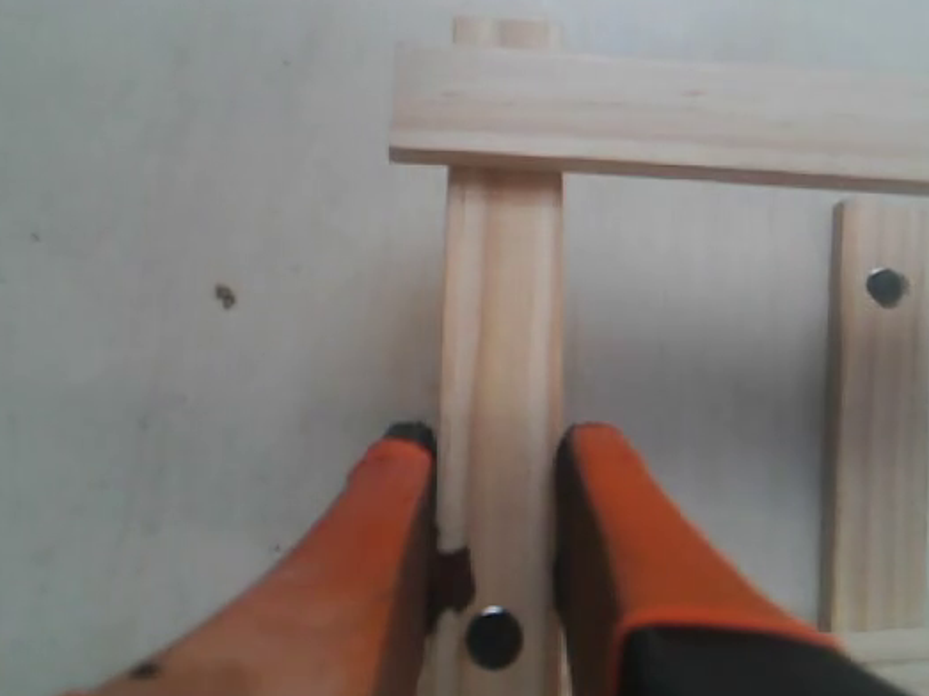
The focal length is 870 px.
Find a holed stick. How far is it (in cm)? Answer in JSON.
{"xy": [876, 400], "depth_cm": 17.7}
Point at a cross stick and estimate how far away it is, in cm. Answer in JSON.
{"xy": [723, 125], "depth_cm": 10.5}
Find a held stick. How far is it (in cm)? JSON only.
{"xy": [505, 311], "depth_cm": 10.7}
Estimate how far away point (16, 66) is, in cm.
18.4
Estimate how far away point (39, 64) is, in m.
0.18
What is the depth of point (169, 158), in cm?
18.2
